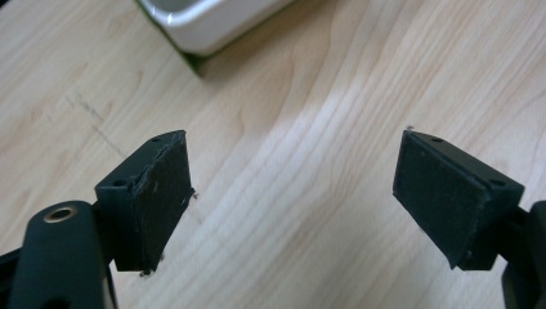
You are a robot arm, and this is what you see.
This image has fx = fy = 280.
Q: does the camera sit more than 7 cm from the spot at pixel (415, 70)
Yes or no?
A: Yes
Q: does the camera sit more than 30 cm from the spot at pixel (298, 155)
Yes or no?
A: No
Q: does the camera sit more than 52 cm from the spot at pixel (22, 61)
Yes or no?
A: No
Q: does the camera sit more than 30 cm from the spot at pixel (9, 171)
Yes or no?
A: No
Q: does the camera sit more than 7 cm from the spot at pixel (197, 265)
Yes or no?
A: Yes
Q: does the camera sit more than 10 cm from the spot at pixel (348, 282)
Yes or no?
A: Yes
